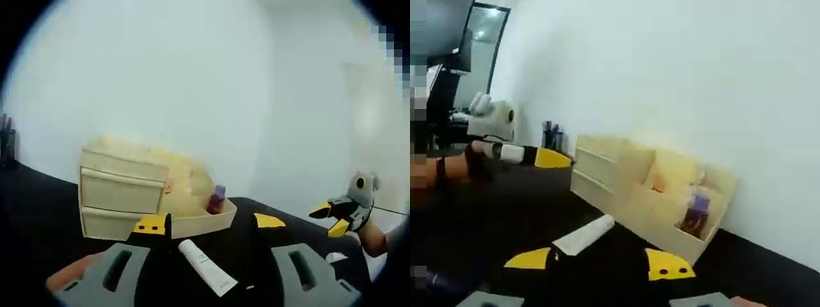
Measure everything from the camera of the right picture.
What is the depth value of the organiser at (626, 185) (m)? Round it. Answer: 0.41 metres
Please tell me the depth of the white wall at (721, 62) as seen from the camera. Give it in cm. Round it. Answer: 41 centimetres
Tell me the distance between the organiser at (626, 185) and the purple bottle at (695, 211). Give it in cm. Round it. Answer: 16 centimetres
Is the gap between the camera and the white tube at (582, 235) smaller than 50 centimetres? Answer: Yes
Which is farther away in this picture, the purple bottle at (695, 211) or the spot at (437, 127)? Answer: The spot at (437, 127)
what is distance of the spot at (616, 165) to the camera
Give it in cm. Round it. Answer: 38 centimetres
